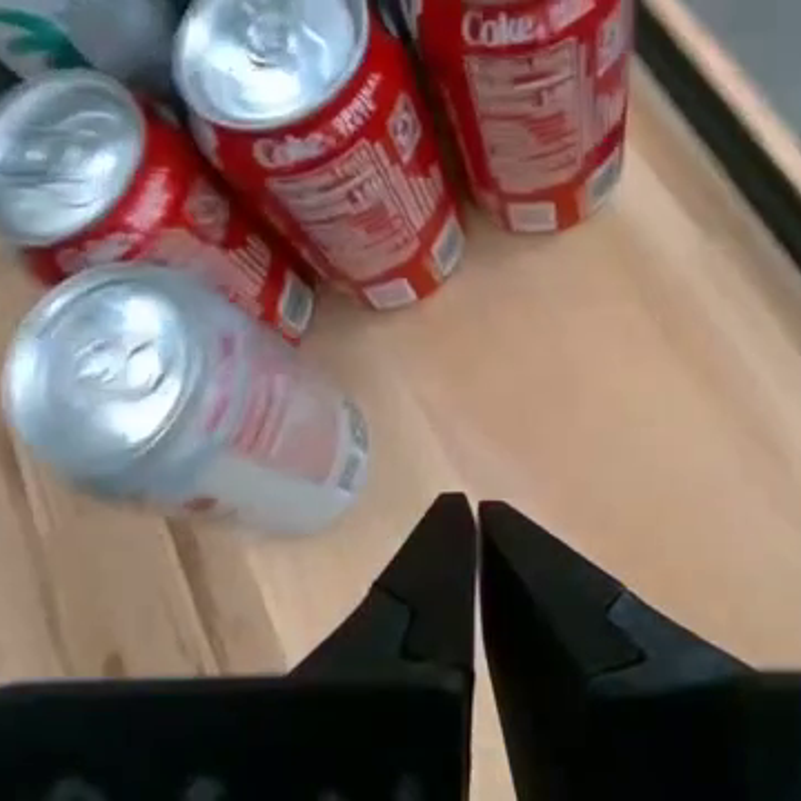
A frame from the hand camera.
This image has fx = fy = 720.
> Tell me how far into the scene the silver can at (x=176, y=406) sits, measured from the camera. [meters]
0.170 meters
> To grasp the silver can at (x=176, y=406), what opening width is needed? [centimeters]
5.8 centimeters
